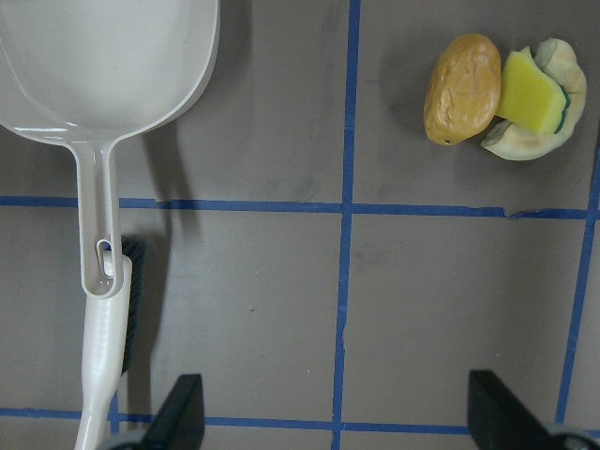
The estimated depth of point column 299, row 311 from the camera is 44.7 centimeters.
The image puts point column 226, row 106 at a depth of 41.1 centimeters.
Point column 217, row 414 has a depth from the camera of 47.2 centimeters.
